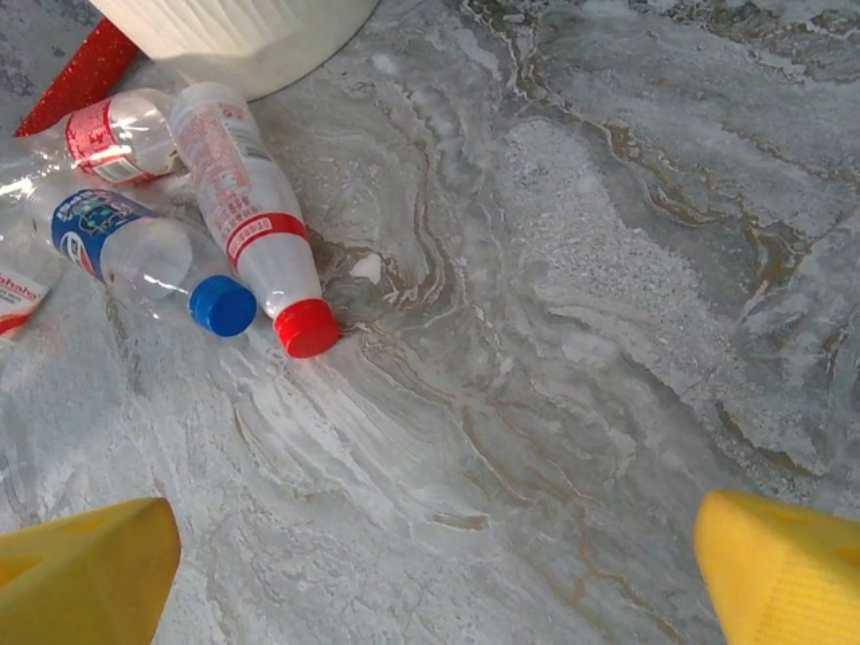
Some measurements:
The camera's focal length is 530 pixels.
1. Which side, right or left, should the arm veer to avoid clipping the blue-capped bottle at (x=159, y=265)?
right
2. From the camera's view, which side of the red cap at (x=305, y=325) faces away from the blue-capped bottle at (x=159, y=265), right or left, so a sideways reach there won't hit the blue-capped bottle at (x=159, y=265)?
right
